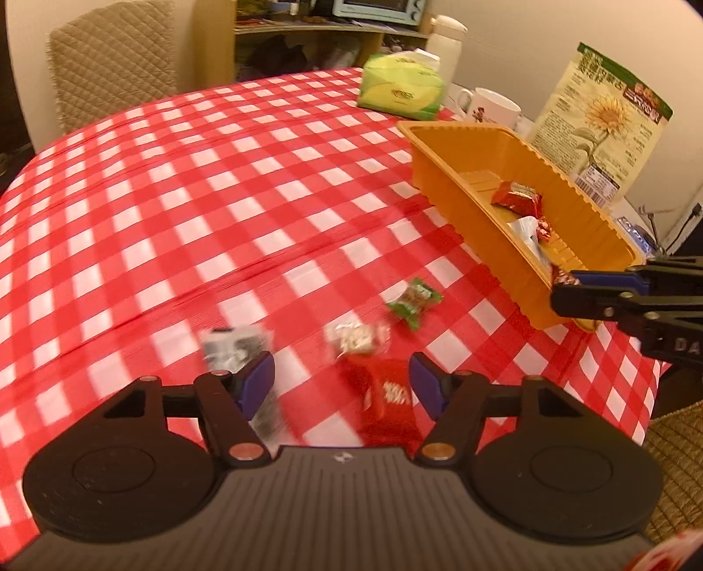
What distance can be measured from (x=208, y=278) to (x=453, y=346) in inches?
7.80

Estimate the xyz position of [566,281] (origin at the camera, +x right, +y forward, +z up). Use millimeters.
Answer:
(128, 156, -2)

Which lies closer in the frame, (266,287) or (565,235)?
(266,287)

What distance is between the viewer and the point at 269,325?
22.7cm

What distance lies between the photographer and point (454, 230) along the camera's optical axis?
0.322 m

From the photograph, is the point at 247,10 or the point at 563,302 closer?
the point at 563,302

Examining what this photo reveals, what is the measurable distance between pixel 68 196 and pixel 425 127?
0.424 metres

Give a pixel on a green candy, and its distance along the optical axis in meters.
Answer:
(415, 301), 0.243 meters

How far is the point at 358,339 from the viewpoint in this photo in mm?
221

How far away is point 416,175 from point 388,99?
21.5 centimetres

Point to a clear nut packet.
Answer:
(356, 341)

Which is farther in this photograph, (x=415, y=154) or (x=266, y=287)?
(x=415, y=154)

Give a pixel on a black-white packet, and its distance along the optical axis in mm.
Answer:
(233, 352), 188 mm

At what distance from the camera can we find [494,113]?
43.1cm

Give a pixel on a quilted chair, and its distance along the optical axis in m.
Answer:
(110, 62), 0.651 m

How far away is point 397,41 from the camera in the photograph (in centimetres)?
115.7

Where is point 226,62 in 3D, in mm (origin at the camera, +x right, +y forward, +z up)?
(-361, 805, 664)

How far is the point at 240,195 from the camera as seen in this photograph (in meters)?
0.311

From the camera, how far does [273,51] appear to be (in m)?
1.082

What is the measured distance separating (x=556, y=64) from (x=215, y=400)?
1309 millimetres

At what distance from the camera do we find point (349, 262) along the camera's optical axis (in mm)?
273

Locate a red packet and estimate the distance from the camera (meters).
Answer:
(387, 400), 0.177 meters

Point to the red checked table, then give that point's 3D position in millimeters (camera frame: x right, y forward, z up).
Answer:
[176,198], at (-170, 297, 81)
